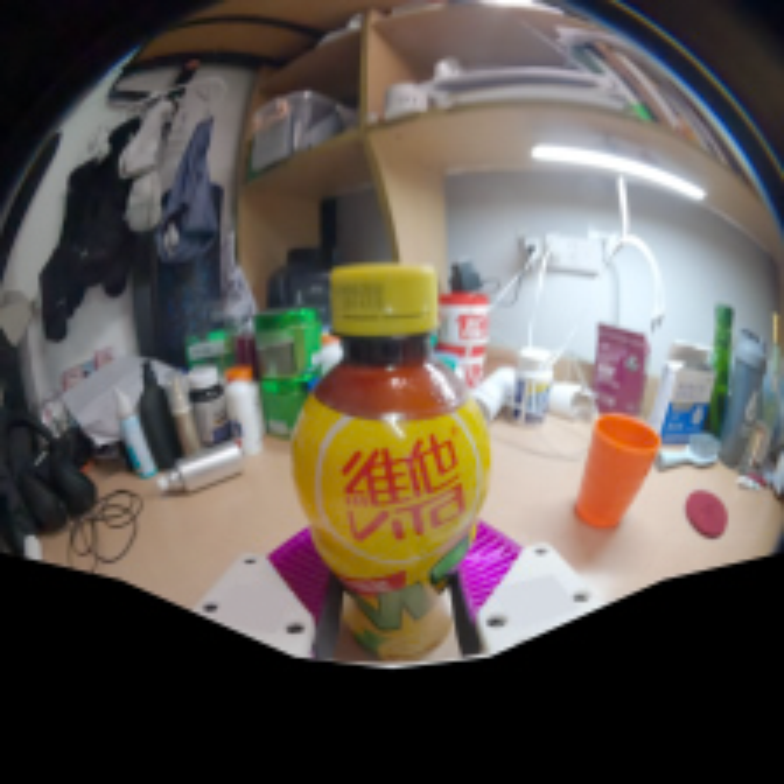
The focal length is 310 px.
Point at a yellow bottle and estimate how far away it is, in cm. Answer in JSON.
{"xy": [390, 456], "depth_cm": 6.0}
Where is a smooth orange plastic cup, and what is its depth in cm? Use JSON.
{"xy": [617, 467], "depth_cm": 19.7}
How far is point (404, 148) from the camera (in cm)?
39.6
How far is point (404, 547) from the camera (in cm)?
6.6
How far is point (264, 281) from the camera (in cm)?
65.9
